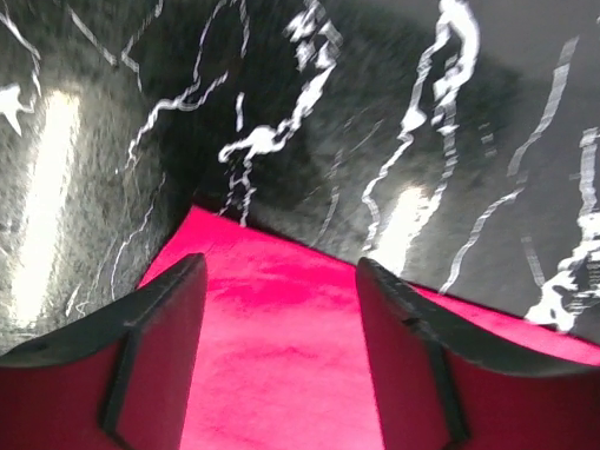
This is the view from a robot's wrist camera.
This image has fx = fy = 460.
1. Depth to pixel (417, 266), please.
approx. 19.5 centimetres
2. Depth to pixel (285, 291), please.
approx. 18.3 centimetres
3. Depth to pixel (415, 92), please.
approx. 16.5 centimetres
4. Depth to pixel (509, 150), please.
approx. 18.3 centimetres
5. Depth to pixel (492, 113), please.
approx. 17.5 centimetres
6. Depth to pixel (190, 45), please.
approx. 14.1 centimetres
